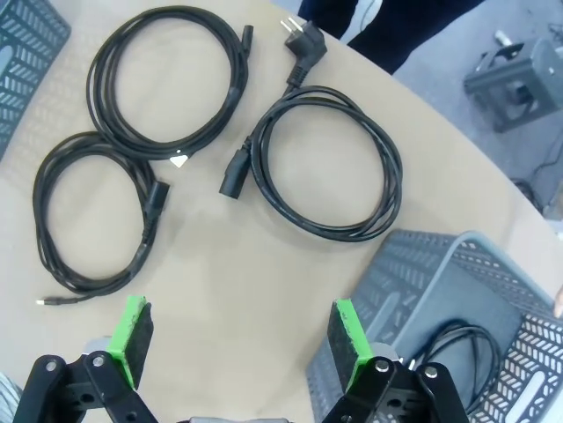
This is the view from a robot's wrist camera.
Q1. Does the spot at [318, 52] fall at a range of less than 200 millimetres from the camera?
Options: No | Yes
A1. No

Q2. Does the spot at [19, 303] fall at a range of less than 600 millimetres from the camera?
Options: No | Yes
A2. Yes

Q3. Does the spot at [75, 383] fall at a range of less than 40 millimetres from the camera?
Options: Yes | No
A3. No

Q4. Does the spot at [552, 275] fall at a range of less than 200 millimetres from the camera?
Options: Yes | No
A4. No

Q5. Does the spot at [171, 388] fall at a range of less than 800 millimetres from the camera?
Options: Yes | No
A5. Yes

